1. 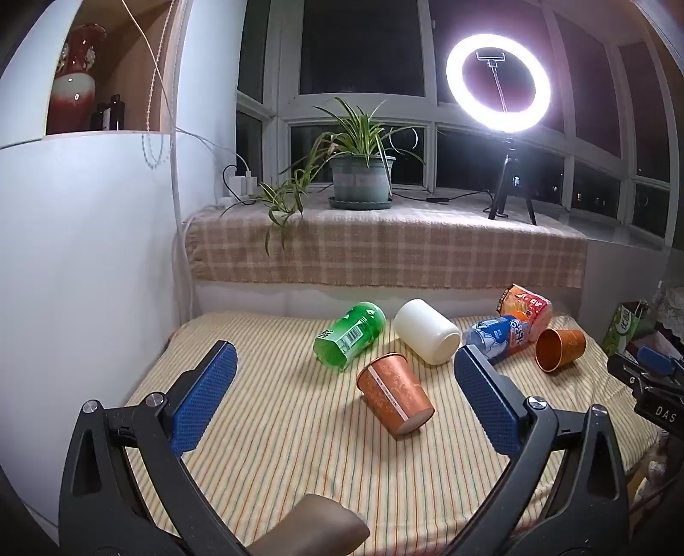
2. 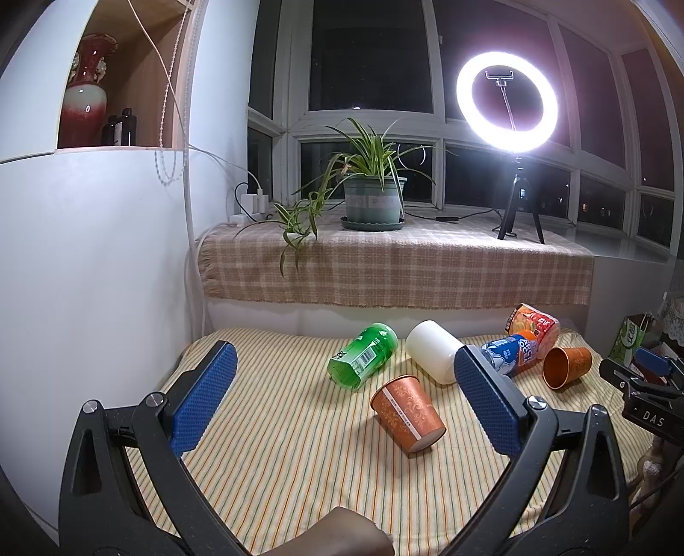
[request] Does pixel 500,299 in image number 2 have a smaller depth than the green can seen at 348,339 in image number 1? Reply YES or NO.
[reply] NO
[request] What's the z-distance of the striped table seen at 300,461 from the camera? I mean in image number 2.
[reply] 247 millimetres
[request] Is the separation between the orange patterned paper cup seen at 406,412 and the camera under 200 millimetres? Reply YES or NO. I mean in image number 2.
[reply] NO
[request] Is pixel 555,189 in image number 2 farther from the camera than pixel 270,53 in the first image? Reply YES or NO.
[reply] YES
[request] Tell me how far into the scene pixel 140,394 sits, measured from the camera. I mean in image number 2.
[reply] 321 millimetres
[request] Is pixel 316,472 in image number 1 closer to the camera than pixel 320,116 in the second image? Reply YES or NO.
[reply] YES
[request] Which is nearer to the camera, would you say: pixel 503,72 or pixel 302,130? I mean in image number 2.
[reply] pixel 503,72
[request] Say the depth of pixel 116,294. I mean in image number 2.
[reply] 296 millimetres
